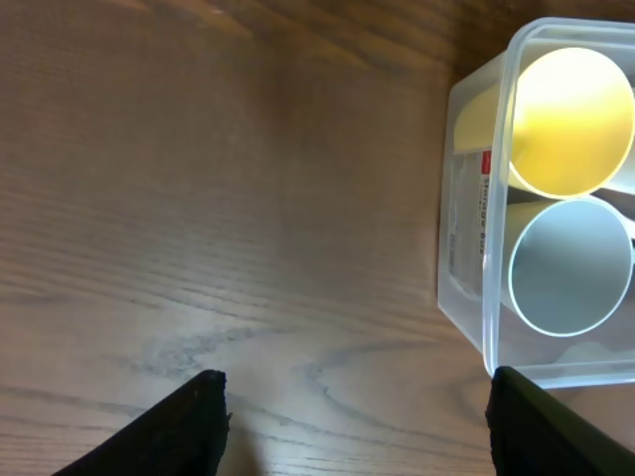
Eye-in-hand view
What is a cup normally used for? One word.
Drinking
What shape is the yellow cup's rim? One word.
Round
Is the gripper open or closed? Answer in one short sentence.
The gripper is open.
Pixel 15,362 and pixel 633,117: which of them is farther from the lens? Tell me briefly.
Pixel 15,362 lies farther out.
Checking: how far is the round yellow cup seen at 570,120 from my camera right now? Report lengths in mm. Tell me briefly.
246 millimetres from the camera.
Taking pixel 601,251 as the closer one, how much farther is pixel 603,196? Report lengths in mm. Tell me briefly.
Depth difference is 74 millimetres.
